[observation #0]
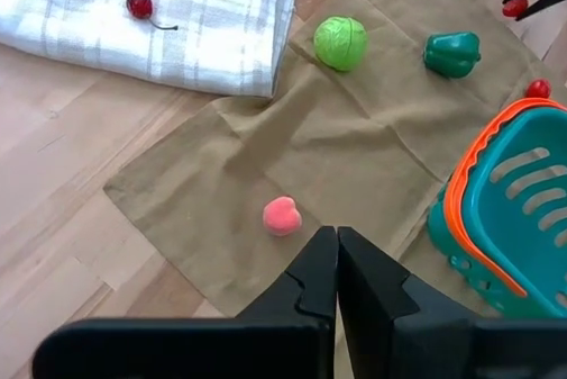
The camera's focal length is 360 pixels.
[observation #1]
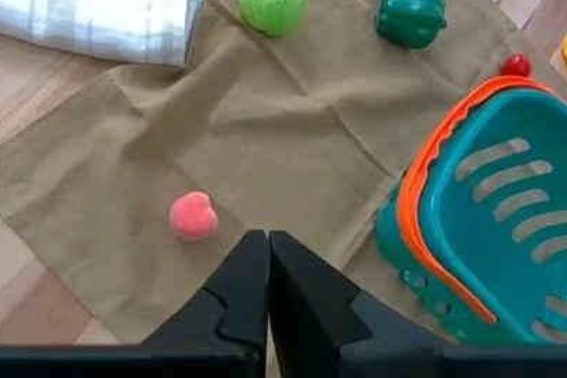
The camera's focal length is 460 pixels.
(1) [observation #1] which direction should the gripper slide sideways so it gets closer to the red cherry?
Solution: right
